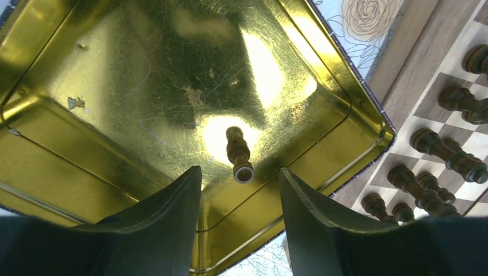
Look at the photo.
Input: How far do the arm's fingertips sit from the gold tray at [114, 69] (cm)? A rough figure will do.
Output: Right now, the gold tray at [114, 69] is 9 centimetres from the gripper tips.
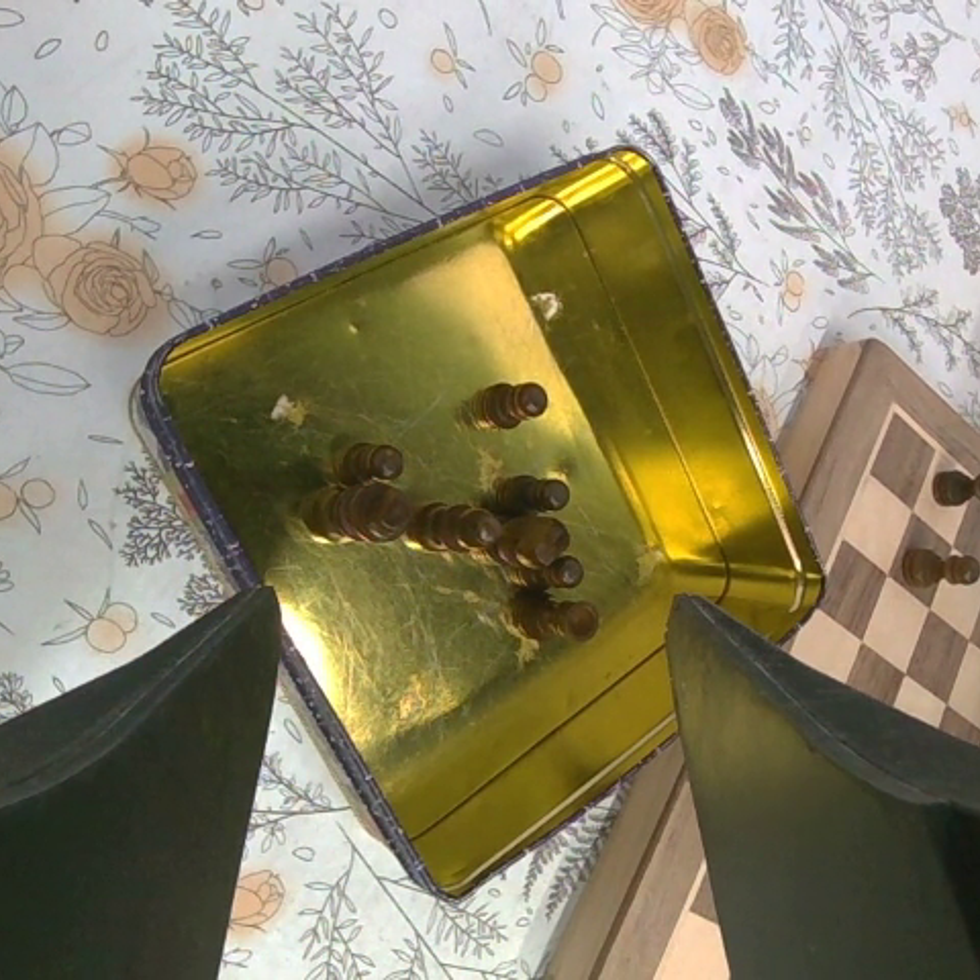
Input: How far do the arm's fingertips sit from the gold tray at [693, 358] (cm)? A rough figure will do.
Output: Right now, the gold tray at [693, 358] is 17 centimetres from the gripper tips.
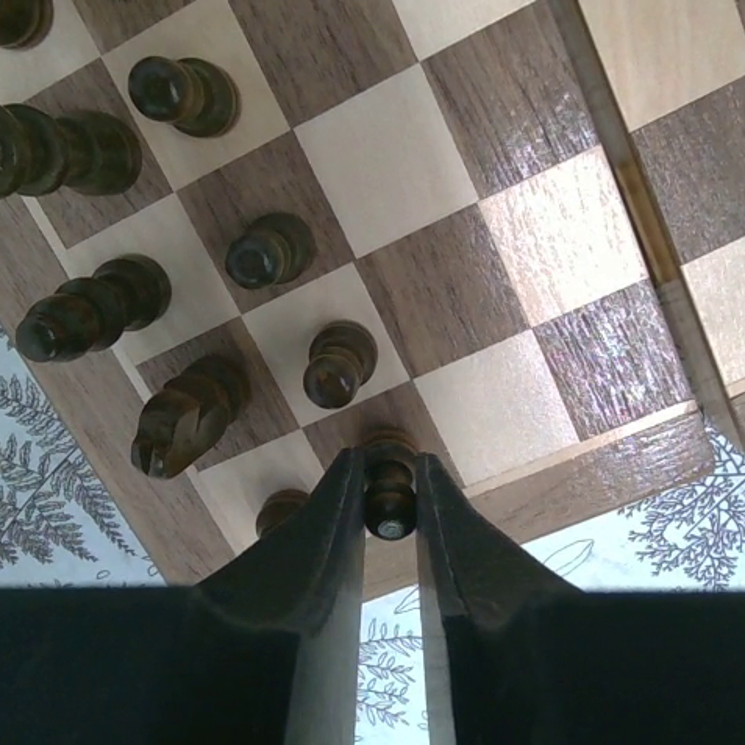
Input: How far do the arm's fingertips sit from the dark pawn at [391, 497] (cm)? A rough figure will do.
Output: Right now, the dark pawn at [391, 497] is 2 centimetres from the gripper tips.
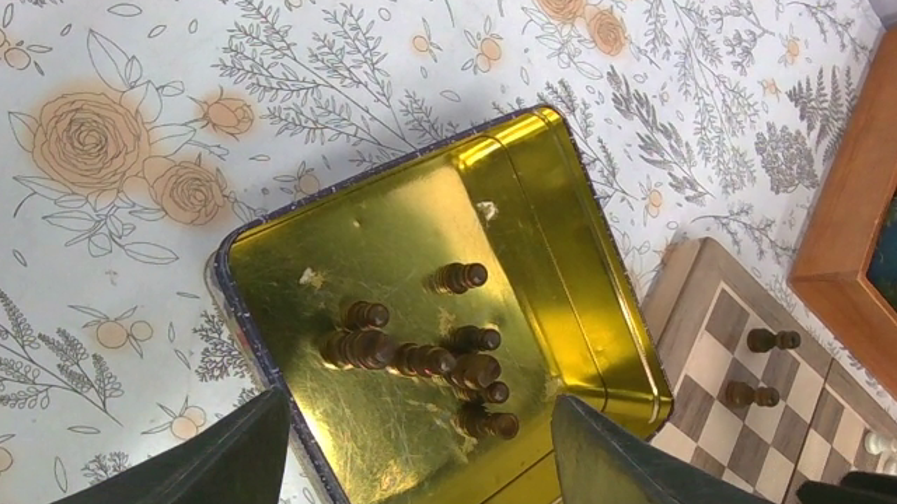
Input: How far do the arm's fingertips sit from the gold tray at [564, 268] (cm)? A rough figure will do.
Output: Right now, the gold tray at [564, 268] is 18 centimetres from the gripper tips.
